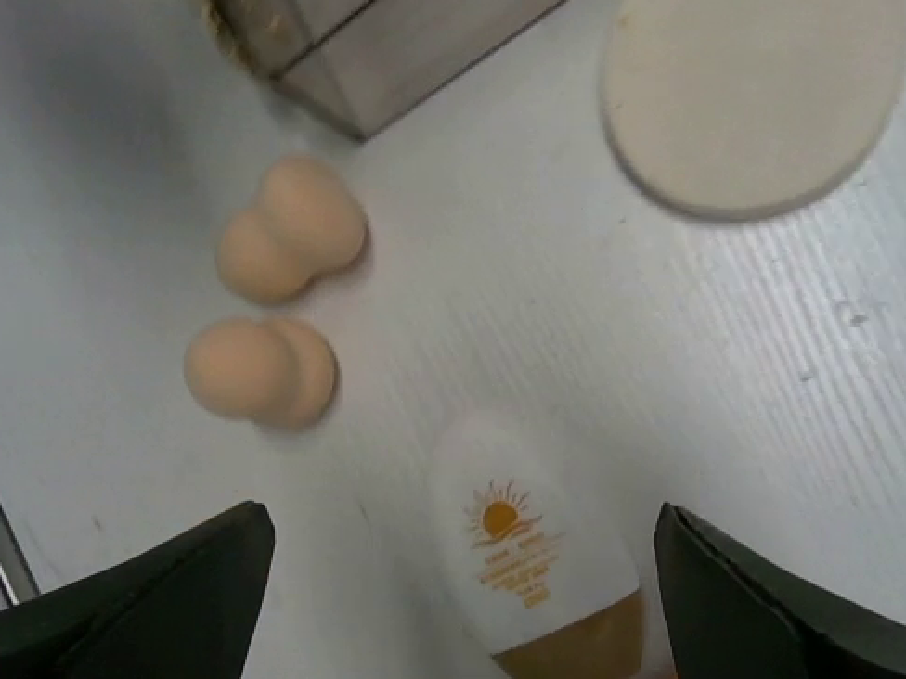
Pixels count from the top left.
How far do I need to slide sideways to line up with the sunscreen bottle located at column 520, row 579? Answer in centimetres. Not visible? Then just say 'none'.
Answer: 1.5 right
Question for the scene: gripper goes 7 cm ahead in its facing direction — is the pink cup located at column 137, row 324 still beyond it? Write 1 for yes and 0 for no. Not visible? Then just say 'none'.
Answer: none
